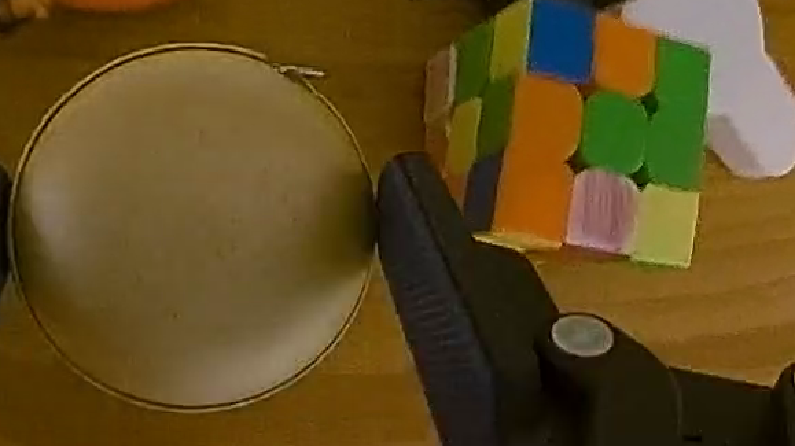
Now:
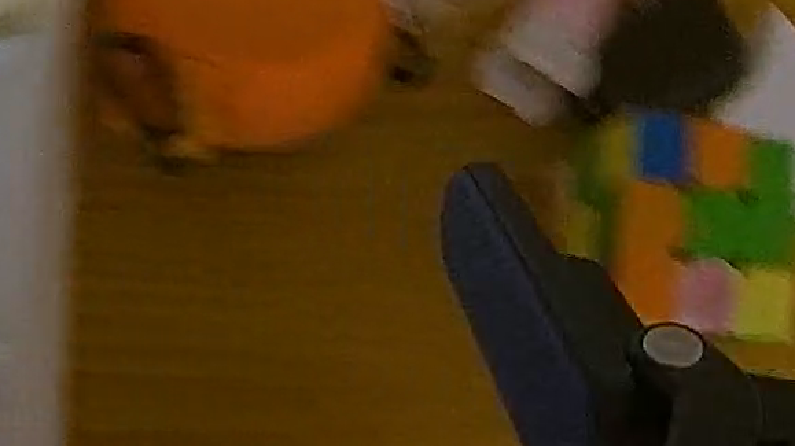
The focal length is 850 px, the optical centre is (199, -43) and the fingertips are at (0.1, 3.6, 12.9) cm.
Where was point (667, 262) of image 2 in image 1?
[560, 170]
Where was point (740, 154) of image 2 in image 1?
[646, 58]
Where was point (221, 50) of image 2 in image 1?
out of view
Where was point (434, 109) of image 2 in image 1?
out of view
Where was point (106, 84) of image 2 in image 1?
out of view
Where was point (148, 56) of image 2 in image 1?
out of view
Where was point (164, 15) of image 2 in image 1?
out of view
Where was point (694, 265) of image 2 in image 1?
[588, 174]
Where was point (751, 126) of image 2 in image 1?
[659, 29]
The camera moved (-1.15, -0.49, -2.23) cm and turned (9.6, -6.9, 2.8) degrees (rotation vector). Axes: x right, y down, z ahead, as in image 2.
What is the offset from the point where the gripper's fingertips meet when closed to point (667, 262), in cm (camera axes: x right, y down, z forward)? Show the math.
Same point in image 1: (560, 170)
Lens distortion: too large to triangulate
Estimated depth ~ 17.2 cm
Right of the camera ~ 11.2 cm
Down from the camera ~ 7.3 cm
Offset = (right, down, depth) - fingertips = (11.2, 7.3, 17.2) - (0.1, 3.6, 12.9) = (11.1, 3.7, 4.3) cm
Between the fingers? no
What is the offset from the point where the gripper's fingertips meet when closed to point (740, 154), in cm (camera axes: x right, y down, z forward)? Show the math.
Same point in image 1: (646, 58)
Lens distortion: too large to triangulate
Estimated depth ~ 18.4 cm
Right of the camera ~ 14.1 cm
Down from the camera ~ 5.1 cm
Offset = (right, down, depth) - fingertips = (14.1, 5.1, 18.4) - (0.1, 3.6, 12.9) = (14.0, 1.5, 5.5) cm
Between the fingers? no
